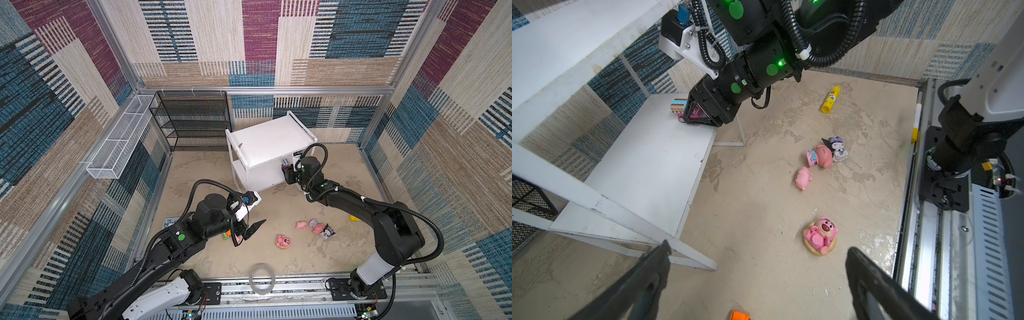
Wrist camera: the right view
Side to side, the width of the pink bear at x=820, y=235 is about 6.3 cm.
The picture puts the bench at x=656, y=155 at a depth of 30.3 cm.
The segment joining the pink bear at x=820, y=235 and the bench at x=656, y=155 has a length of 31.3 cm.
